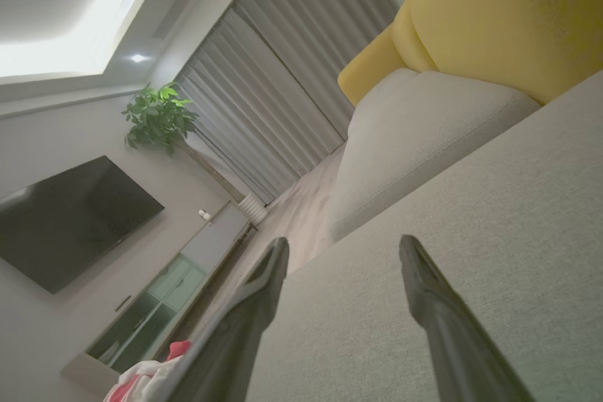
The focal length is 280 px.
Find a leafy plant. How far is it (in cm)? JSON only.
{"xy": [158, 114], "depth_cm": 301.5}
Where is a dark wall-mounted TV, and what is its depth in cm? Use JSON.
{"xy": [60, 223], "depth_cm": 199.8}
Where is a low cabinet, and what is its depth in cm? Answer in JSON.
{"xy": [173, 291], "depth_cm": 217.4}
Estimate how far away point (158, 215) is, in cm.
280.3
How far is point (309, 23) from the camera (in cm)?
322.2
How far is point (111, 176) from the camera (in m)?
2.527
